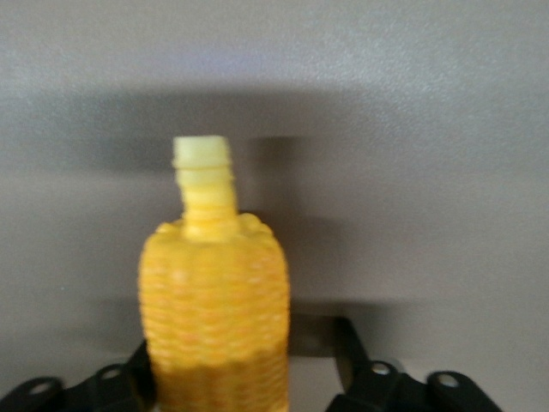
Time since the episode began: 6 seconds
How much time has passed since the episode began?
6 seconds

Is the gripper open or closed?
Open

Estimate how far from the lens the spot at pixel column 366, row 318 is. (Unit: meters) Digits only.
0.144

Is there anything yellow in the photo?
Yes, there is a yellow object in view.

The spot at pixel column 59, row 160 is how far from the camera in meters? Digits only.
0.133

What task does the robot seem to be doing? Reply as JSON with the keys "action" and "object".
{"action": "pick up", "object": "corn cob"}

